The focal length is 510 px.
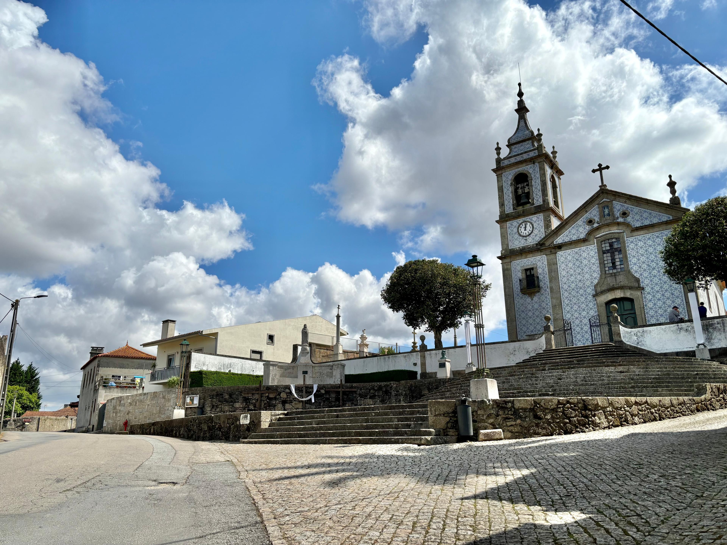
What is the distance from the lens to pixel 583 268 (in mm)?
25344

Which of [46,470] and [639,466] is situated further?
[46,470]

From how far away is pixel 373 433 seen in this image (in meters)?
11.5

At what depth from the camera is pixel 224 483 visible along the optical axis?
6.21 metres

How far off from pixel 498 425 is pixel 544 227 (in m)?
19.1

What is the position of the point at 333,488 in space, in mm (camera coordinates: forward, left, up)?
(5543, 327, -2331)

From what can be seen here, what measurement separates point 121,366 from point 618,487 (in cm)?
4332

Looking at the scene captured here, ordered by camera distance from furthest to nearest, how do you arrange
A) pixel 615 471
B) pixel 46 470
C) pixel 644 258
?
pixel 644 258, pixel 46 470, pixel 615 471

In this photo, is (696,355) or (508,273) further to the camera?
(508,273)

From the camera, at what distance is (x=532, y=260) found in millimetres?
27219

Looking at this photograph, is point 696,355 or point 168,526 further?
point 696,355

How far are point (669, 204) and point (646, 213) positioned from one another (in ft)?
3.42

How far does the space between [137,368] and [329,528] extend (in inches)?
1705

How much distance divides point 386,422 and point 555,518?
27.2 feet

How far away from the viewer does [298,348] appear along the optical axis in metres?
31.1

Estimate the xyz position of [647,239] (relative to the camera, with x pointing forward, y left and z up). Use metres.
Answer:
(23.94, -13.20, 1.54)

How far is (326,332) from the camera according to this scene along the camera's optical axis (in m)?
43.2

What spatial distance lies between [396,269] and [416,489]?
2554cm

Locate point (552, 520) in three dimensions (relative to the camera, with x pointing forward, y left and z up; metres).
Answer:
(3.87, -1.42, -1.87)

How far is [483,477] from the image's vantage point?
5781 millimetres

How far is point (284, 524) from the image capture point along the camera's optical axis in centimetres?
410

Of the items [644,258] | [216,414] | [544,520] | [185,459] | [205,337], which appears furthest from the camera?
[205,337]

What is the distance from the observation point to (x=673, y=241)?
795 inches
